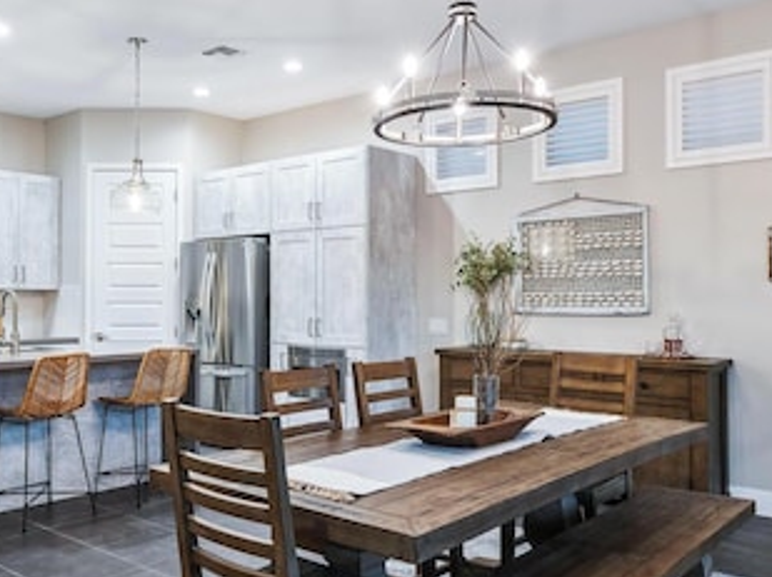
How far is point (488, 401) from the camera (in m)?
3.083
